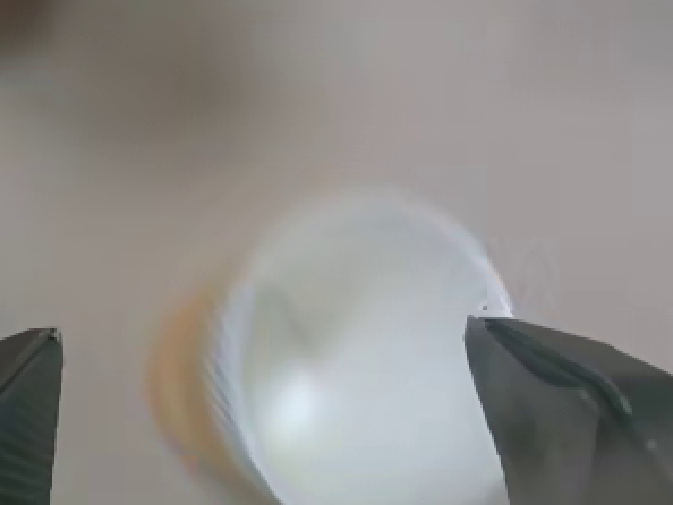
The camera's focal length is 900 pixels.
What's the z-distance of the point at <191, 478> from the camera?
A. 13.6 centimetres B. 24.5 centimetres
B.
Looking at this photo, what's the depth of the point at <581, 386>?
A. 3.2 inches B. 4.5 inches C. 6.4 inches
A.
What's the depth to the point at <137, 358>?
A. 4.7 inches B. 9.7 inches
B.
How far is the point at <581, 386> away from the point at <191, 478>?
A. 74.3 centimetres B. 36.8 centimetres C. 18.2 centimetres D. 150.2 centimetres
C.
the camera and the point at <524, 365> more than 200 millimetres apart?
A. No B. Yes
A.
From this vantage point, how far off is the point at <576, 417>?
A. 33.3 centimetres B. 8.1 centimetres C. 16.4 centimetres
B.
